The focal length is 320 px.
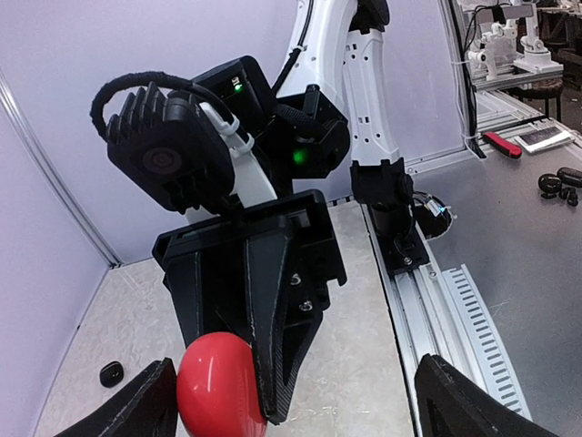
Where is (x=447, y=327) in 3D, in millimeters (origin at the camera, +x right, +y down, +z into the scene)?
(201, 139, 366)

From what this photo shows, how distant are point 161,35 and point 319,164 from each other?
0.51 metres

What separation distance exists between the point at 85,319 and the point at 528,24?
5.513ft

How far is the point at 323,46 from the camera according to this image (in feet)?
0.95

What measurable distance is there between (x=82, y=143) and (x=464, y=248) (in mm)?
855

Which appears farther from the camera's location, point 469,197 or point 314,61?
point 469,197

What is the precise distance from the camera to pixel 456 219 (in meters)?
0.51

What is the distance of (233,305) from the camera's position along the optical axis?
6.40 inches

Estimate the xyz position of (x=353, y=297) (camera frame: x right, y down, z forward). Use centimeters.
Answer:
(9.2, 11.8, 47.1)

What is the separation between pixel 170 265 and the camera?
0.498 ft

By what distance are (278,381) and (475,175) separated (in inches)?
24.34

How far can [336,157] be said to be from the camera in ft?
0.89

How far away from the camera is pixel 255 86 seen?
214 mm

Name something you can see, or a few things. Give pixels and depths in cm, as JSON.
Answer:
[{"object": "case", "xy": [217, 390], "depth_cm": 9.1}]

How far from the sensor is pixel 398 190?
1.479ft

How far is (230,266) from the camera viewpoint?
15.9 centimetres

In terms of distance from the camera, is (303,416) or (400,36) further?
(400,36)

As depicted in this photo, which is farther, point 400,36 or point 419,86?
point 419,86
